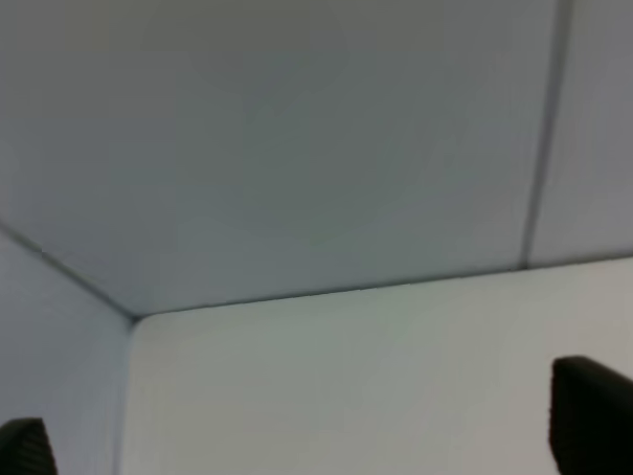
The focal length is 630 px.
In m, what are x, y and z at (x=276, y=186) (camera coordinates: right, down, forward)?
(-0.029, -0.037, 0.466)

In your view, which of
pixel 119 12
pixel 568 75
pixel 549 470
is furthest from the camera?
pixel 549 470

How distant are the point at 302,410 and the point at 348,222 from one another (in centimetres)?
18.8

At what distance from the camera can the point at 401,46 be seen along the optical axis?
0.343m

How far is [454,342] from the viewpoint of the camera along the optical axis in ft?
1.942

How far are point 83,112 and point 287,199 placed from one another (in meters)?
0.163

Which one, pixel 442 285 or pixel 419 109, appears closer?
pixel 419 109

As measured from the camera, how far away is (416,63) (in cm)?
35.5

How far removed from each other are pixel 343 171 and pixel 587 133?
0.537 feet

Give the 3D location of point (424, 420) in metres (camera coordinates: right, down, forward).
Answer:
(0.094, 0.160, 0.564)

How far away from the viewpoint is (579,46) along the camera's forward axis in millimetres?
352

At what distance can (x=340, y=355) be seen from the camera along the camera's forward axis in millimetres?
605

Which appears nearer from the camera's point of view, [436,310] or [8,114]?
[8,114]

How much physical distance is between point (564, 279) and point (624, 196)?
0.118 meters

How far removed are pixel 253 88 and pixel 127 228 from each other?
20.3 centimetres

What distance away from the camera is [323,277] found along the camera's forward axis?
609mm

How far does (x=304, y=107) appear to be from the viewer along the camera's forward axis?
38.2 cm

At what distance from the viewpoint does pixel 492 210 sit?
515mm

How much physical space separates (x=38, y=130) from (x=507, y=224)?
365mm

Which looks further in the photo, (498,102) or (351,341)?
(351,341)

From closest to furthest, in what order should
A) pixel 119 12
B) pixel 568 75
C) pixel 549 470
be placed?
pixel 119 12 < pixel 568 75 < pixel 549 470

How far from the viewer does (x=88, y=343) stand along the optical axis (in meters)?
0.583

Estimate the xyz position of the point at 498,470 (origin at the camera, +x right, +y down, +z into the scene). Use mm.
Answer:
(150, 192, 534)
